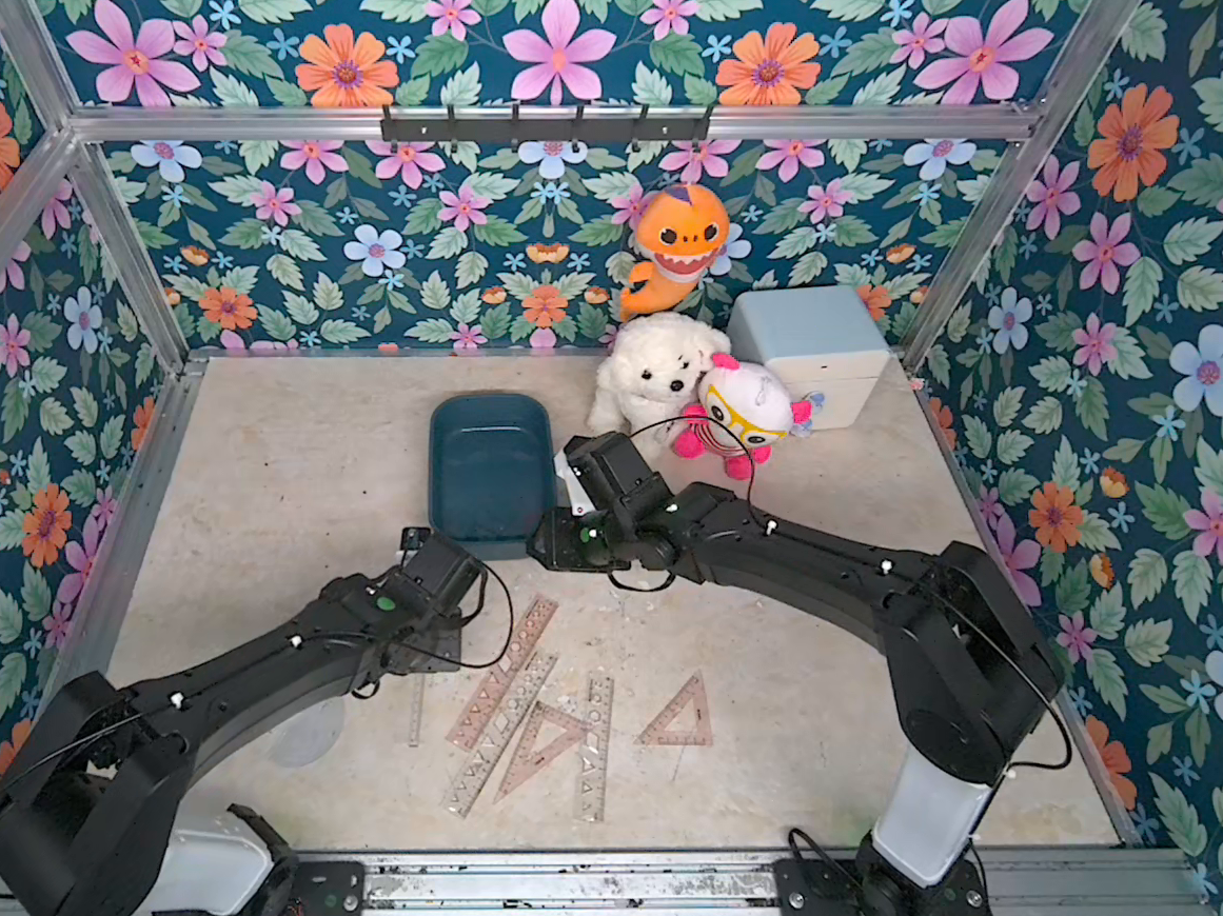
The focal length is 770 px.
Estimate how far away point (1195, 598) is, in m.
0.78
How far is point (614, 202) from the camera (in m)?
1.07
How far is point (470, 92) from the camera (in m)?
0.94
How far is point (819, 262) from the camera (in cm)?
114.5
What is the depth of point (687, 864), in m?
0.78
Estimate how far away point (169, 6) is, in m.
0.86
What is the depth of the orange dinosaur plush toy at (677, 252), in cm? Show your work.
Real size ≈ 10.5 cm
Edge pixels: (637, 245), (717, 259)
Apparent size = √((717 − 637)² + (259 − 245)²) = 81 px
Depth = focal length × real size ÷ apparent size = 770 × 10.5 ÷ 81 = 99.8 cm
